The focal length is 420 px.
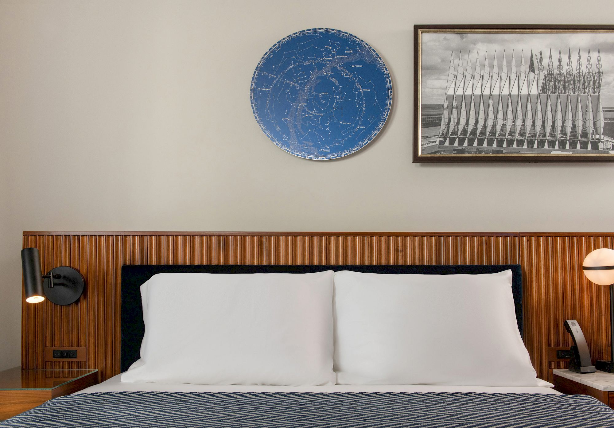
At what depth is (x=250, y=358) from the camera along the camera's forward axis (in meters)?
1.67

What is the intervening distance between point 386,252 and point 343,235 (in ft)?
0.76

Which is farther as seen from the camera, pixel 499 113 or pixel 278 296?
pixel 499 113

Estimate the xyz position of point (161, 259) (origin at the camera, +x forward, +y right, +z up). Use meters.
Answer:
(2.10, -0.73, -0.23)

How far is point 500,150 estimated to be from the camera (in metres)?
2.12

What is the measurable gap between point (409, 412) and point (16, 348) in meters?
1.96

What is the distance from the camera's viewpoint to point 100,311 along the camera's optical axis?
81.7 inches

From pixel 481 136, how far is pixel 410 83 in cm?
45

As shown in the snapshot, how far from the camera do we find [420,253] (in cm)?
208

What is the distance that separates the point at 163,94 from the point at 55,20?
683 millimetres

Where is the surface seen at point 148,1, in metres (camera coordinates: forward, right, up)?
(2.18, -0.82, 1.11)

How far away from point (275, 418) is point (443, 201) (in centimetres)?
137

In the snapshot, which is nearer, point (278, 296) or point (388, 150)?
point (278, 296)

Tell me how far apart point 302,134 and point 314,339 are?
1.01m

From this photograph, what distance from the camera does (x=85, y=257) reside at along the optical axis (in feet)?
6.89

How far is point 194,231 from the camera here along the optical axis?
2.14m

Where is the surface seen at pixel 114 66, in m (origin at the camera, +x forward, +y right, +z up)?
(2.18, -1.00, 0.77)

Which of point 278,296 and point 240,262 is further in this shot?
point 240,262

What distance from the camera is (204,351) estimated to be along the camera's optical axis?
1.69 meters

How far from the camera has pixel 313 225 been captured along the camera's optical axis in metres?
2.14

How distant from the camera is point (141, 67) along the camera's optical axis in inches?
85.7
